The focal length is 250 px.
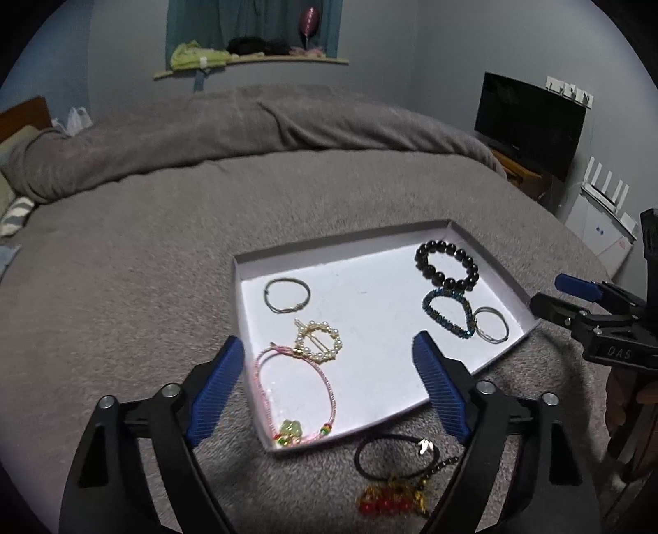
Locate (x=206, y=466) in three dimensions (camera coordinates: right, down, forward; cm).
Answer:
(-9.1, 14.4, 12.9)

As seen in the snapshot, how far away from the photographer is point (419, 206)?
0.414 m

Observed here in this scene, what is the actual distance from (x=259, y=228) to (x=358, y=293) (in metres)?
0.170

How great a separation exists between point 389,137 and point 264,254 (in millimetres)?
562

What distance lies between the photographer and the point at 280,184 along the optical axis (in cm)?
44.1

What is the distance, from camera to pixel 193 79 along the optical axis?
4.394 ft

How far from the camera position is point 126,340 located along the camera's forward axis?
19.6 cm

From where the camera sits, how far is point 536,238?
0.373m

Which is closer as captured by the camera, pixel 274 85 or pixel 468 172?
pixel 468 172

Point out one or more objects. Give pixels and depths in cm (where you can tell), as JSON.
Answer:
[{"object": "grey blanket", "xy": [164, 246], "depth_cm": 30.5}, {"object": "silver bangle", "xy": [490, 324]}, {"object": "pearl clip", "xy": [318, 338], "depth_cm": 22.1}, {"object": "thin ring", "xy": [286, 295]}, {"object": "white cabinet", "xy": [596, 222]}, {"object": "blue bead bracelet", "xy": [446, 314]}]

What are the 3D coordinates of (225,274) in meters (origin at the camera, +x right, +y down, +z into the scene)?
(-0.119, 0.004, 0.275)

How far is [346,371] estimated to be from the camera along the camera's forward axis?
0.652 ft

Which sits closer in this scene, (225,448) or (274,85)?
(225,448)

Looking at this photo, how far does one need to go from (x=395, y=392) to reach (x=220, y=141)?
0.634 m

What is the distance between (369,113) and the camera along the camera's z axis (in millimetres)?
614

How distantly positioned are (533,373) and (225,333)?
0.316 metres

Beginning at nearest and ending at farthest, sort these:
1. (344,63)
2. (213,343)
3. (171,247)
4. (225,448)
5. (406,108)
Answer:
(225,448) → (213,343) → (171,247) → (344,63) → (406,108)

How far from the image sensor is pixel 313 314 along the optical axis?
0.241m
